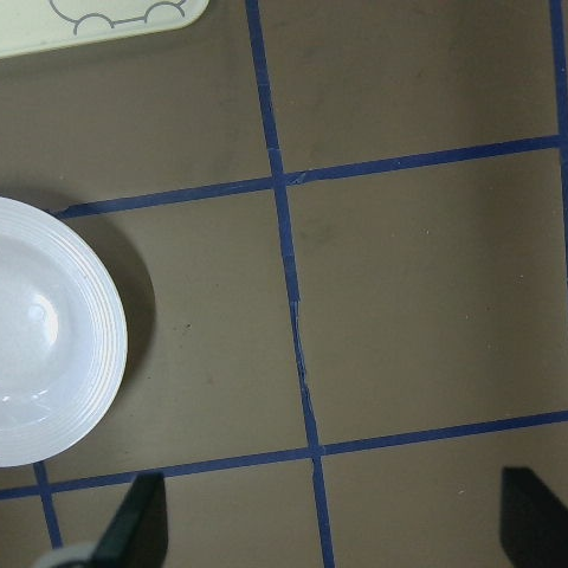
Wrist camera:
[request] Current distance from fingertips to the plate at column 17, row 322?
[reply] Looks like 39.3 centimeters.
